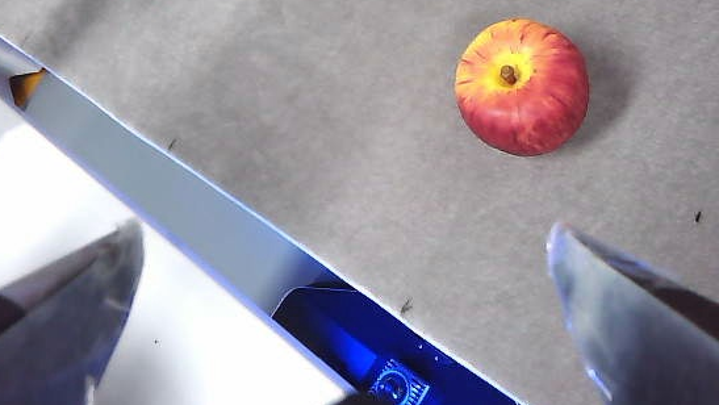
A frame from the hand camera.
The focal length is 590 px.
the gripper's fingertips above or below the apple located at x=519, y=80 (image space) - below
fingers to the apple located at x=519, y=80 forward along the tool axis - 179 millimeters
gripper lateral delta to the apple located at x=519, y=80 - right 88 millimeters
